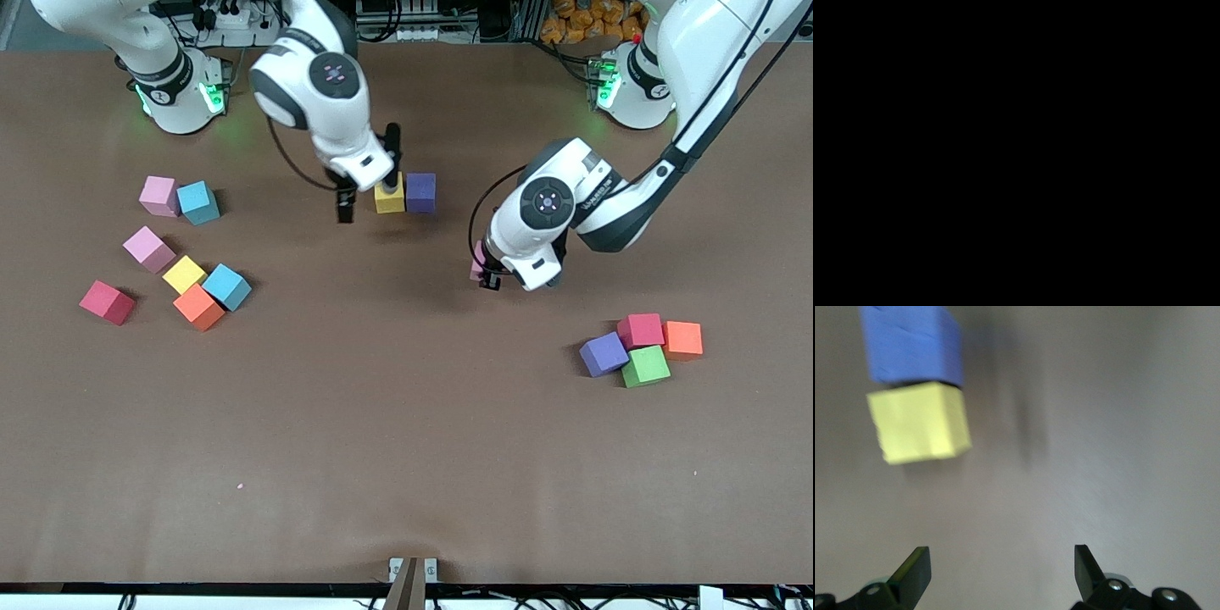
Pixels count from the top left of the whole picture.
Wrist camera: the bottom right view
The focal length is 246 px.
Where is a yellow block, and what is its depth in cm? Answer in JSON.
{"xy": [919, 423], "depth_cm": 19.7}
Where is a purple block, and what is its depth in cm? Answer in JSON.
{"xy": [913, 344], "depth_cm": 18.8}
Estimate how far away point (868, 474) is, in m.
0.274
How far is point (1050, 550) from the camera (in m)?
0.281
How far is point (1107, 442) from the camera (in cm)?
25.3
